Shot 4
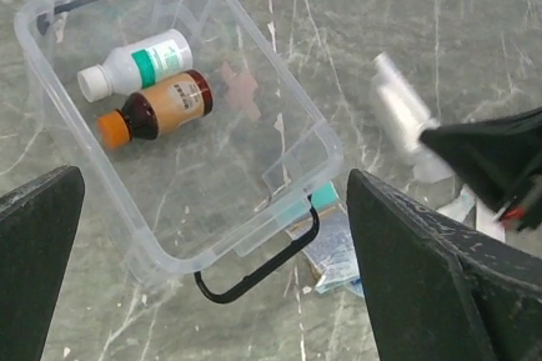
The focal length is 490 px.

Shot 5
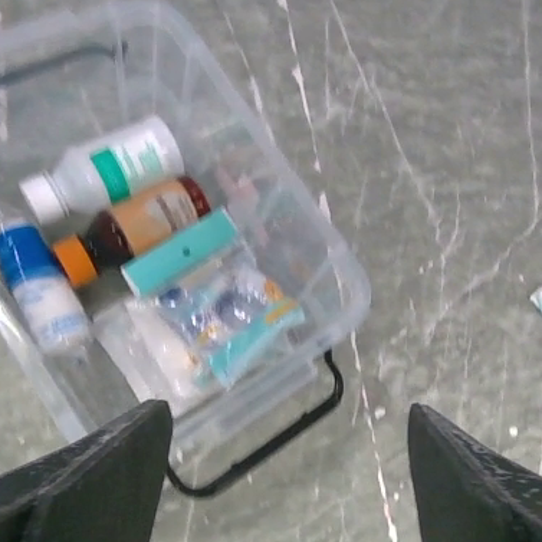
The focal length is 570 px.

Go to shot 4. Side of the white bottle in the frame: left.
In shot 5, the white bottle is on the left.
